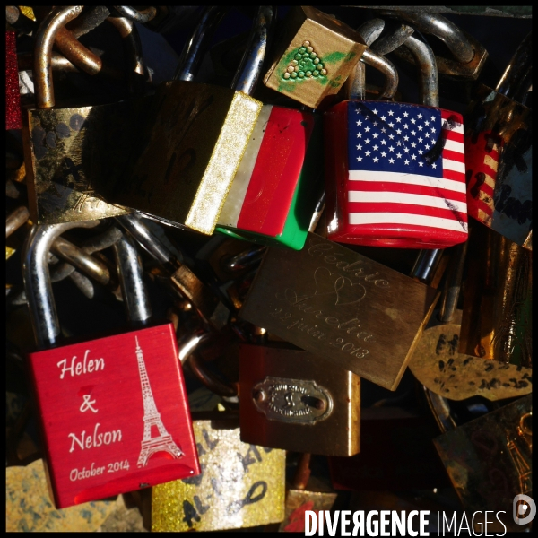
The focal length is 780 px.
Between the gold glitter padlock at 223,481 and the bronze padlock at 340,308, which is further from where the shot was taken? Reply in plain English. The gold glitter padlock is farther.
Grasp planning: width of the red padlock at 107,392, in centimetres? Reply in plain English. Just about 4.0 centimeters.
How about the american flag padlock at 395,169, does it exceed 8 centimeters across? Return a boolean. false
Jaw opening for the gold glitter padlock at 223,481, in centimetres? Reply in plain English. Probably around 3.9 centimeters.
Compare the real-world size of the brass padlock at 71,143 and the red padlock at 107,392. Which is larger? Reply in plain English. Probably the red padlock.
